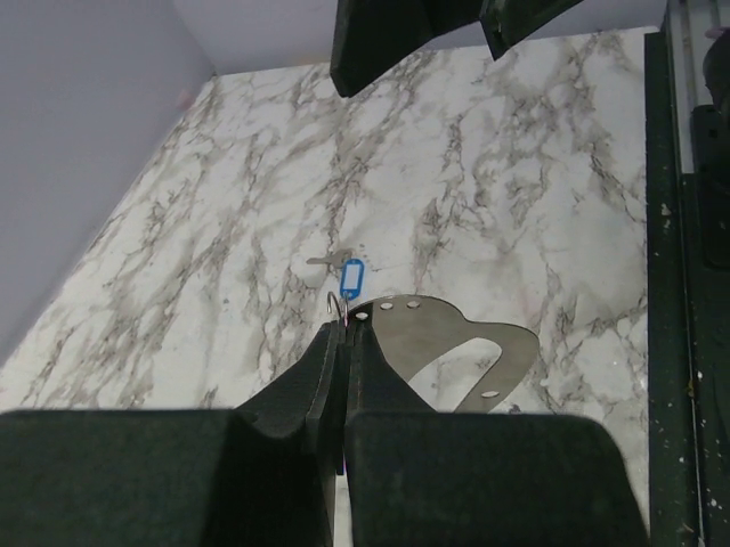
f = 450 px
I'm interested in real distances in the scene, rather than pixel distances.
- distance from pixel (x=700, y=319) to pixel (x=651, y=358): 2.0 in
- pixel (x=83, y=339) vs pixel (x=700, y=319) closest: pixel (x=700, y=319)
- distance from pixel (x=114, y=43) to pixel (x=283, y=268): 18.8 in
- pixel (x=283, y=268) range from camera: 20.1 in
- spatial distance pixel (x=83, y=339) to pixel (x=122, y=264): 4.3 in
